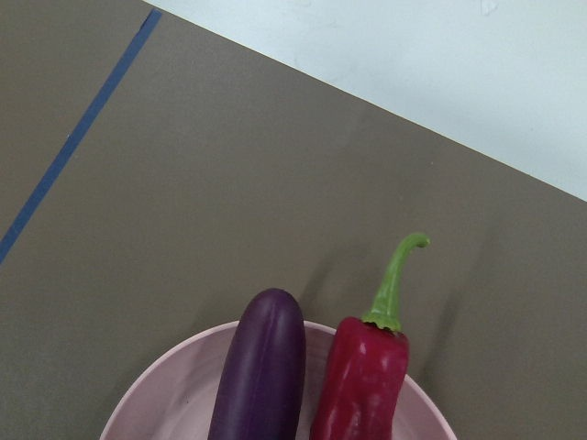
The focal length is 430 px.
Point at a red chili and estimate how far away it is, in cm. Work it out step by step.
Pixel: (370, 350)
Edges: (337, 330), (408, 346)
Size in pixels = √((408 − 337)² + (346 − 330)²) = 73 px
Actual size ≈ 3.2 cm
Depth = focal length × actual size ÷ size in pixels = 430 × 3.2 ÷ 73 = 18.8 cm
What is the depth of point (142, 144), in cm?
29.6
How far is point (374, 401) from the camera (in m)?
0.182
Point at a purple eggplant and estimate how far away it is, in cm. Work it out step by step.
Pixel: (258, 405)
Edges: (226, 360), (304, 376)
Size in pixels = √((304 − 226)² + (376 − 360)²) = 80 px
Actual size ≈ 3.7 cm
Depth = focal length × actual size ÷ size in pixels = 430 × 3.7 ÷ 80 = 19.9 cm
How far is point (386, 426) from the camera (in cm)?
18.3
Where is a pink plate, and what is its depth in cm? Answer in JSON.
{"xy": [168, 403], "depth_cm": 24.4}
